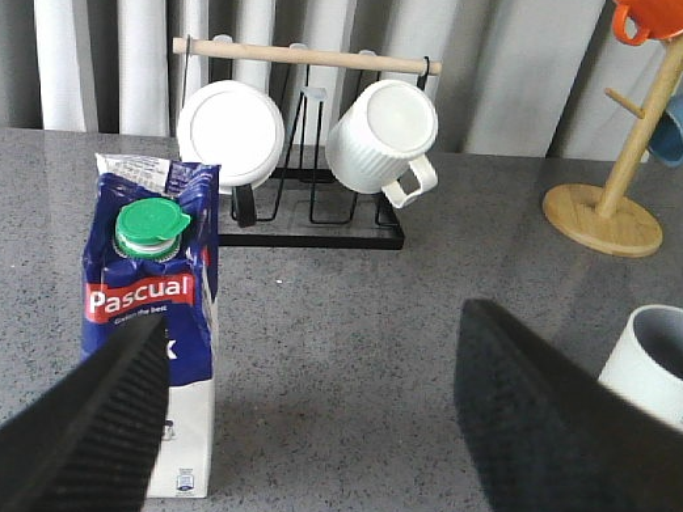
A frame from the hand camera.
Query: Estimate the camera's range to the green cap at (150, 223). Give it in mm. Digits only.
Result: 307
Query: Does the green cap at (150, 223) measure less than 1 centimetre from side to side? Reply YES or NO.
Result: NO
